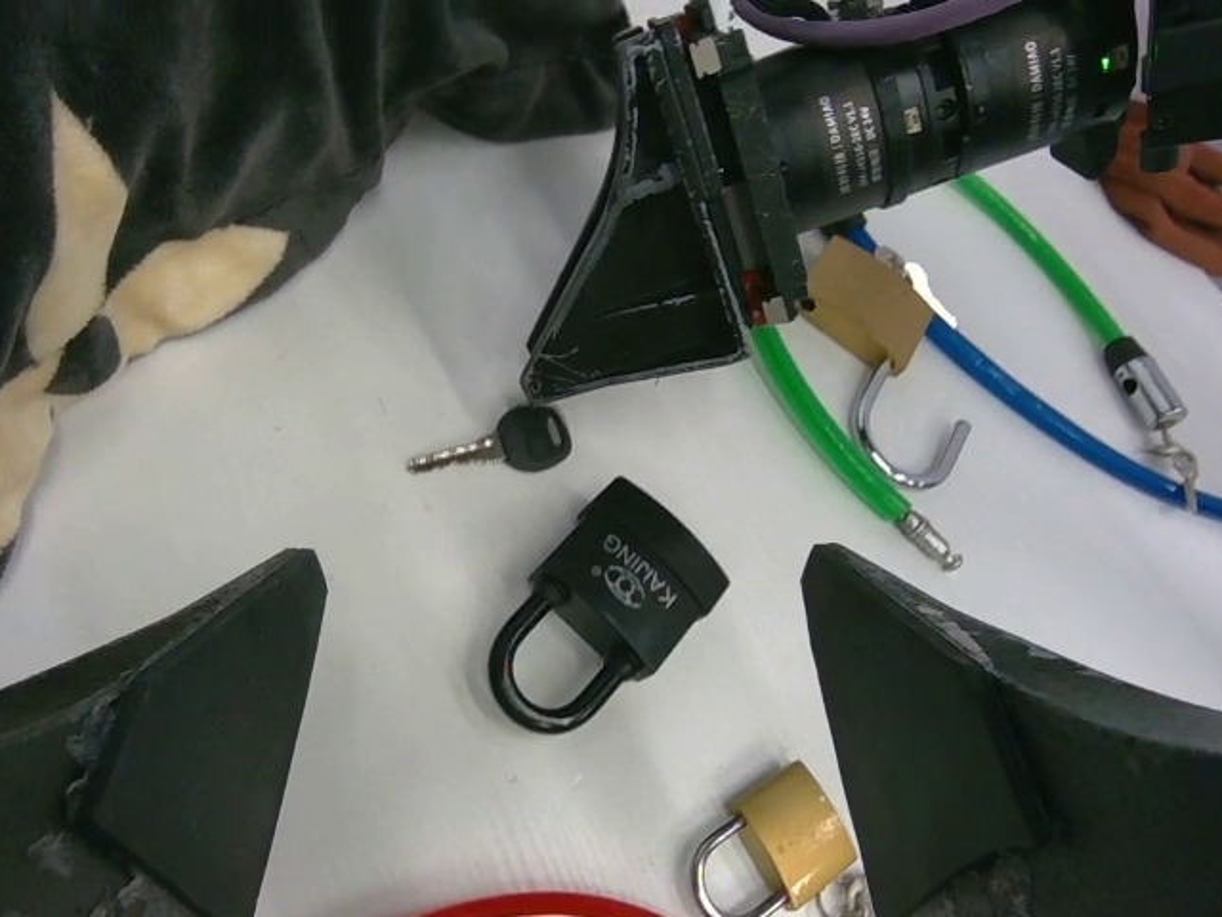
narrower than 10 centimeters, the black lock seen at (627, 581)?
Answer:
yes
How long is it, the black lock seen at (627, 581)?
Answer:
about 8.8 centimeters
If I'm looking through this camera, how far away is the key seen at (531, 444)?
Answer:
about 31.5 centimeters
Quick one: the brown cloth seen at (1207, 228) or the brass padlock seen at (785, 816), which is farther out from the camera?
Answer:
the brown cloth
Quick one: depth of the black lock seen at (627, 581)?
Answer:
about 27.7 centimeters
